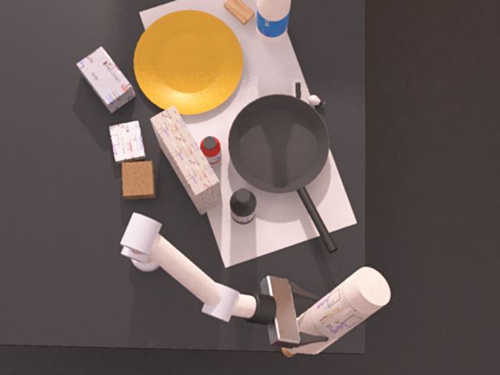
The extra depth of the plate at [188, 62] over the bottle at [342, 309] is 0.36 m.
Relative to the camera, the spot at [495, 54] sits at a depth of 3.10 m.
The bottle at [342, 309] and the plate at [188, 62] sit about 0.75 m from each other.
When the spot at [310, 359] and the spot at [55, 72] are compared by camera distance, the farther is the spot at [310, 359].
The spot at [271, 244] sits 2.22 m from the camera.
